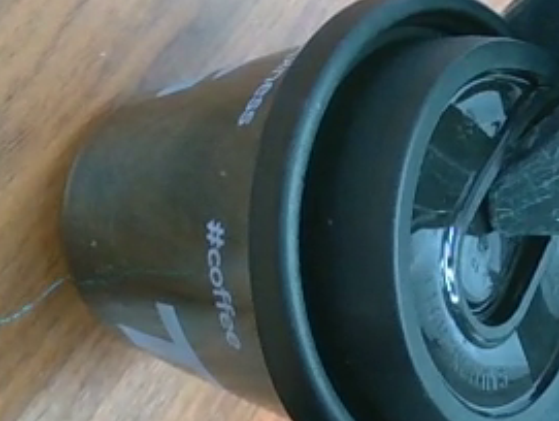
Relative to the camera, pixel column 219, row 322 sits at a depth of 140 millimetres.
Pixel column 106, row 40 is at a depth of 207 millimetres.
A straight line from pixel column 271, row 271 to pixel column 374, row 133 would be 26 millimetres long.
